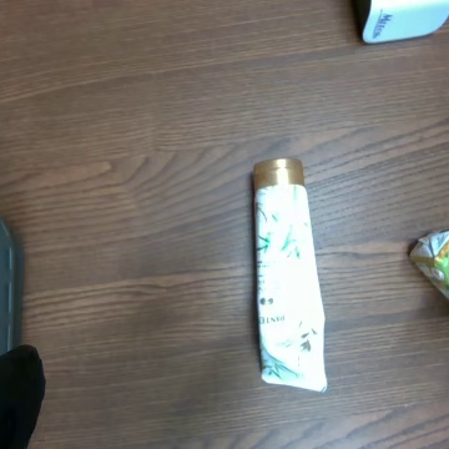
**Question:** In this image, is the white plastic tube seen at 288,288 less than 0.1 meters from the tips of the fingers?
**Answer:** No.

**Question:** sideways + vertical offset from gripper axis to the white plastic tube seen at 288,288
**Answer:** Right by 0.036 meters, down by 0.134 meters.

